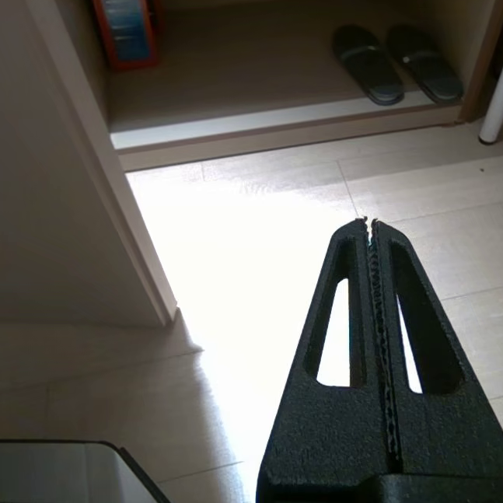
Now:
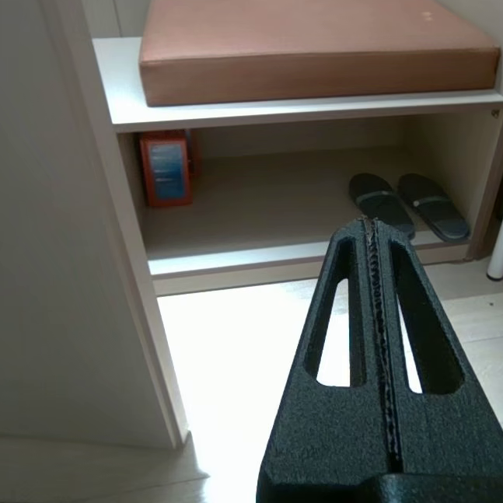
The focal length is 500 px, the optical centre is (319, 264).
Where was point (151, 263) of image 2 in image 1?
[115, 138]
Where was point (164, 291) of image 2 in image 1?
[134, 166]
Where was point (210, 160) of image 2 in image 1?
[174, 11]
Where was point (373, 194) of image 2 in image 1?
[359, 50]
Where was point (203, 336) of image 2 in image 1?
[183, 212]
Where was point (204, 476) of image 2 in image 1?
[197, 350]
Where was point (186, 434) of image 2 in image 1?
[175, 312]
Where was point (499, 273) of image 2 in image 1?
[492, 136]
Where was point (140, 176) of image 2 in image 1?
[96, 33]
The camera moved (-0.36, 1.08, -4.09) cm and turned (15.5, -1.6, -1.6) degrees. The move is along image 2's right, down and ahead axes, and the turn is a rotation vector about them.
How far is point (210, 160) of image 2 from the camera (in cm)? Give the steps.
Same point in image 1: (174, 11)
Lens distortion: small
With the camera's turn undone = (174, 11) rotated by (-15.5, 1.6, 1.6) degrees = (206, 162)
Disparity in x = 206 - 210 = -4 px, too small to triangulate
Estimated depth ≈ 144.5 cm
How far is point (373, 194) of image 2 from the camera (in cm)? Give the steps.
Same point in image 1: (359, 50)
Lens distortion: small
With the camera's turn undone = (359, 50) rotated by (-15.5, 1.6, 1.6) degrees = (374, 198)
Disparity in y = 198 - 194 = 4 px, too small to triangulate
Estimated depth ≈ 130.5 cm
